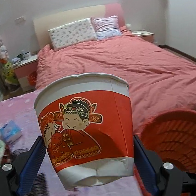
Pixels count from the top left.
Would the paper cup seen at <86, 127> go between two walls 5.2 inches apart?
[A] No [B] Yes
B
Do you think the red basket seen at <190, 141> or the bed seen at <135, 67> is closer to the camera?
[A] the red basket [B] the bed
A
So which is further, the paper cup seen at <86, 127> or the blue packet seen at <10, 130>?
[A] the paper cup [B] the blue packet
B
